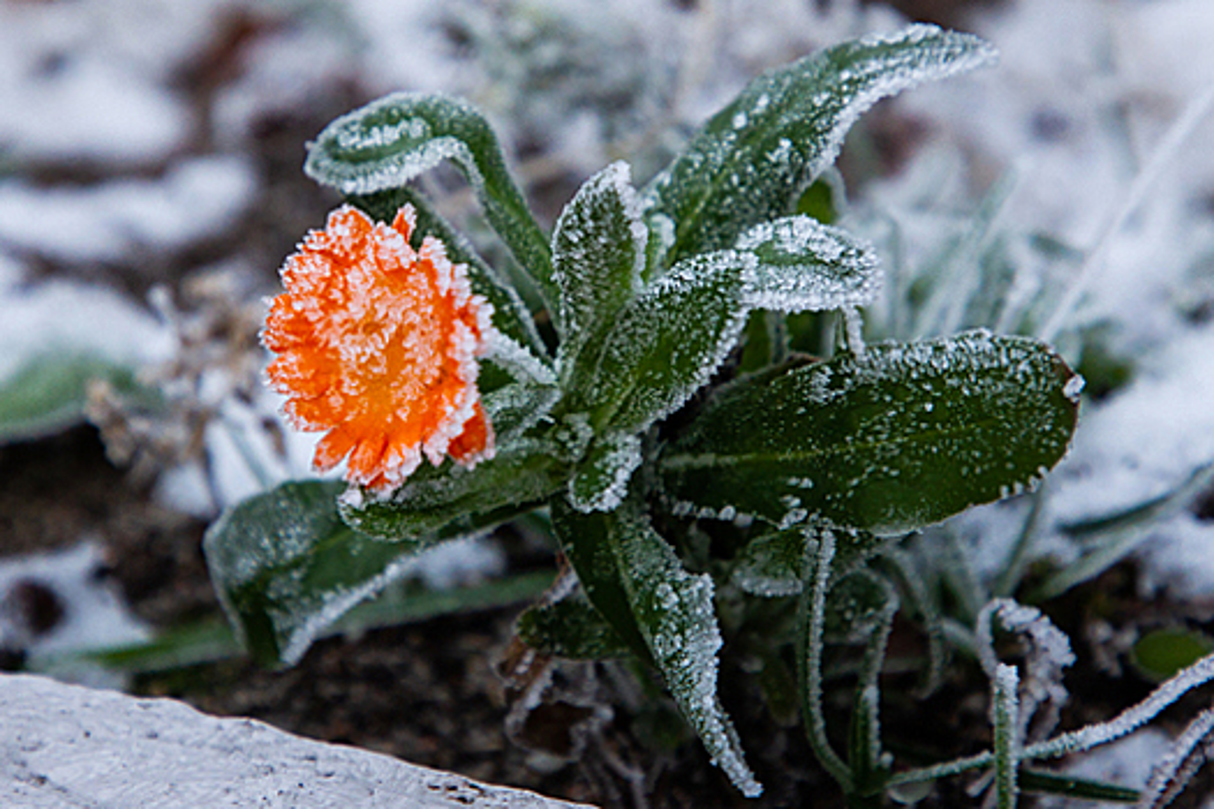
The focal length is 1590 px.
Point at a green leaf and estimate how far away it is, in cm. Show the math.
Pixel: (877, 438)
Endpoints: (664, 474), (1076, 396)
Size in the image = √((1076 − 664)² + (474 − 396)²) = 419 px
Physical size ≈ 6.8 cm
Depth = focal length × physical size ÷ size in the image = 1590 × 6.8 ÷ 419 = 25.8 cm
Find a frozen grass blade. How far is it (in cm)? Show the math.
Pixel: (815, 657)
Endpoints: (819, 532), (847, 793)
Size in the image = √((847 − 819)² + (793 − 532)²) = 262 px
Physical size ≈ 4.4 cm
Depth = focal length × physical size ÷ size in the image = 1590 × 4.4 ÷ 262 = 26.7 cm
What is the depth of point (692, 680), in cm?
25.0
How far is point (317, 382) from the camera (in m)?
0.239
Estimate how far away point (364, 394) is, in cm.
23.7
